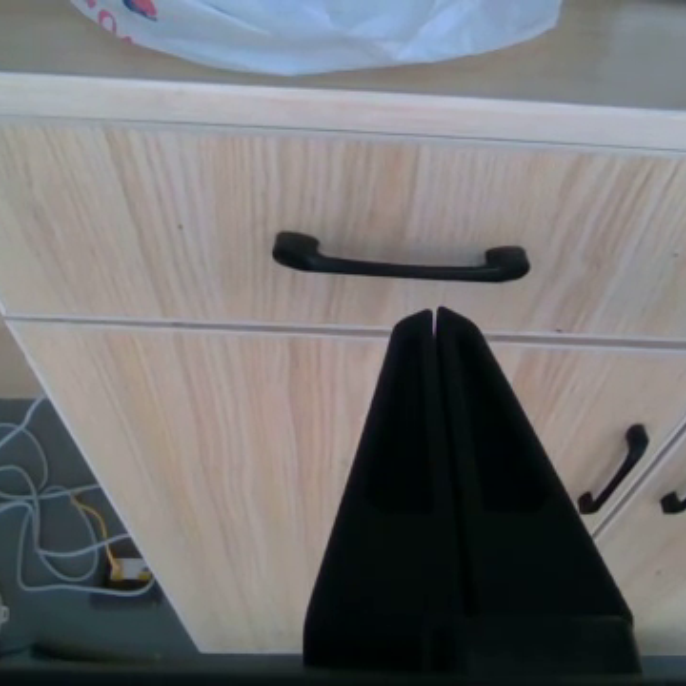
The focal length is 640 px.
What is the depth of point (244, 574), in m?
0.620
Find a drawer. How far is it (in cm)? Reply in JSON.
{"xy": [121, 220], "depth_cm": 26.8}
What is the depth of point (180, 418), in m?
0.390
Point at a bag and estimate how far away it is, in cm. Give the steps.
Position in the image: (269, 37)
Opposite edges: (119, 37), (532, 37)
Span in the image = 532 - 119 = 413 px
Physical span ≈ 16.0 cm
Depth = focal length × physical span / span in the image = 640 × 16.0 / 413 = 24.8 cm
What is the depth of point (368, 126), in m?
0.235
